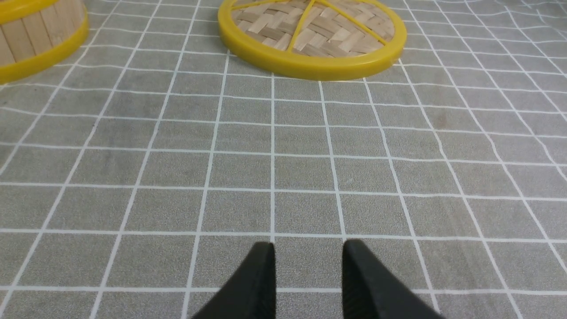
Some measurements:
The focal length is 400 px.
Operator: Work out how far the spot at (232, 296) is from the camera's viewpoint. [m]
Robot: Approximately 0.084 m.
Operator: Work out how far the spot at (1, 209) is from the camera's viewpoint. [m]
Robot: Approximately 0.266 m.
Operator: Work out how far the spot at (308, 94) is from the camera's viewpoint. [m]
Robot: Approximately 0.399 m.
Operator: Work out how far the spot at (353, 80) is from the camera's viewpoint. [m]
Robot: Approximately 0.425 m.
Operator: Work out how far the spot at (283, 164) is from the camera's viewpoint. [m]
Robot: Approximately 0.321 m.
